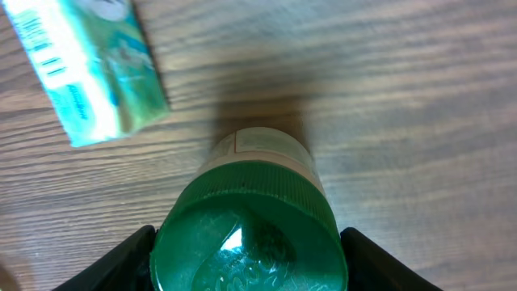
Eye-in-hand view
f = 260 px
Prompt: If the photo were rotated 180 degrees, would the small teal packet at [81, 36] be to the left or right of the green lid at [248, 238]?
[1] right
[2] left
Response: 1

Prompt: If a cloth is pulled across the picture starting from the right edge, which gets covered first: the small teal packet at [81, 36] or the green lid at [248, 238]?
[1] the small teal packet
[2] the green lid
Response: 2

